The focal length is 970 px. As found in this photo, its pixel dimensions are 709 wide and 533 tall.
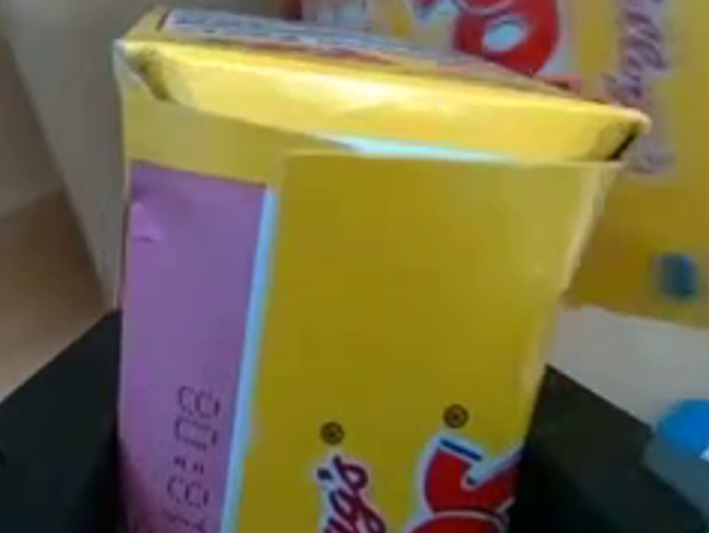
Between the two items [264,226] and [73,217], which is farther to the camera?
[73,217]

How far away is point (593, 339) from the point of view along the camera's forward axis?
0.962 ft

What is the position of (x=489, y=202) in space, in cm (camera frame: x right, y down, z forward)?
(0.9, -0.5, 7.0)

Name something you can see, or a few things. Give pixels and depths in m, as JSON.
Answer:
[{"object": "yellow cereal box", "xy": [333, 390], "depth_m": 0.071}]

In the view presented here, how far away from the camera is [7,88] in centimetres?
23.0

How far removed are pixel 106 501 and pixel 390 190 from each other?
0.03m

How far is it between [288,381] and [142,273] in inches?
0.53

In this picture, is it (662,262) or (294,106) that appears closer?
(294,106)

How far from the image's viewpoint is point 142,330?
72 millimetres

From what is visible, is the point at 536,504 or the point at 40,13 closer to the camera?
the point at 536,504

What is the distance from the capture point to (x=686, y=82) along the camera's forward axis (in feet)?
0.45

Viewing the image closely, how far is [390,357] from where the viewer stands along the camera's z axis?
7.1 cm

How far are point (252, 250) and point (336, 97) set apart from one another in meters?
0.01

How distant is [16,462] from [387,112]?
0.119ft

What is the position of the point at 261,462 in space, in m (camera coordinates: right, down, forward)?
(-0.007, 0.014, 0.072)

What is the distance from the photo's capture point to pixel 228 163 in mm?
68

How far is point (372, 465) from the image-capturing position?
72 mm

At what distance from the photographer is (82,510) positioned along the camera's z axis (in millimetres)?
65
